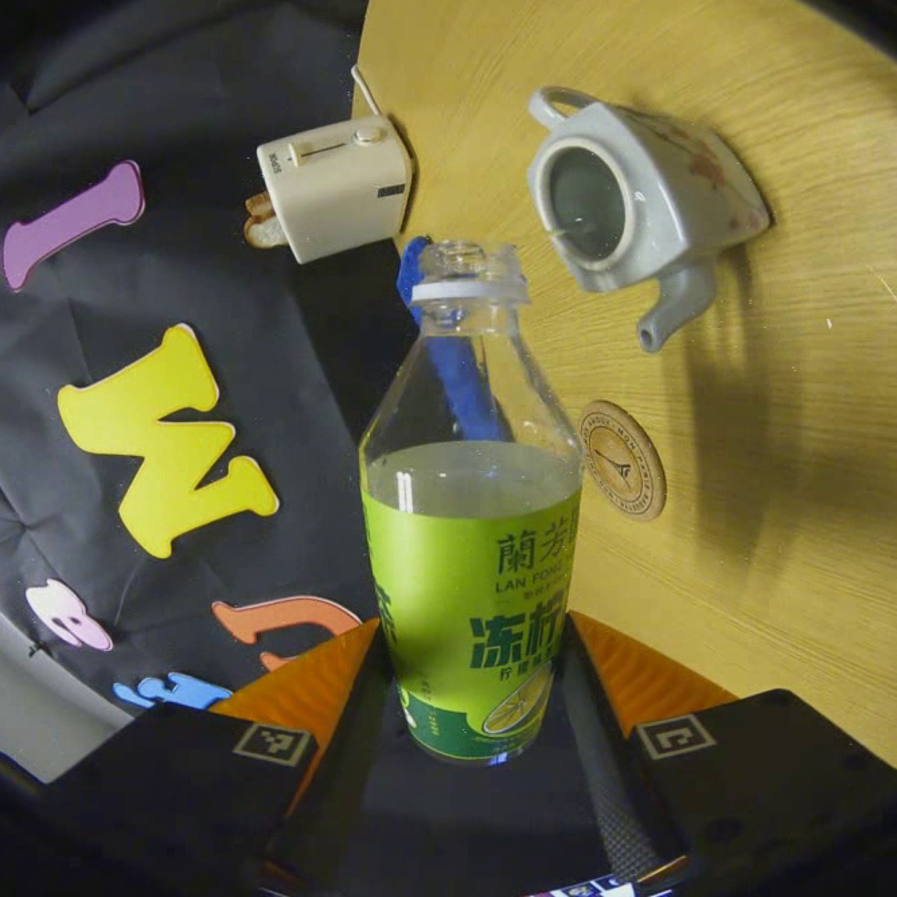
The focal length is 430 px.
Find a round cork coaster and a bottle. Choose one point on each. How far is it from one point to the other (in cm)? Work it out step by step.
Round cork coaster: at (620, 452), depth ≈ 29.4 cm
Bottle: at (471, 448), depth ≈ 9.3 cm
Offset across the image ≈ 10.8 cm
Depth offset = 29.4 - 9.3 = 20.1 cm
Total distance = sqrt(offset across the image^2 + depth offset^2) = sqrt(10.8^2 + 20.1^2) = 22.8 cm
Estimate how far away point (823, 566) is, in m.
0.154
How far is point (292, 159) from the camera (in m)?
0.283
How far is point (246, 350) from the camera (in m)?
0.510
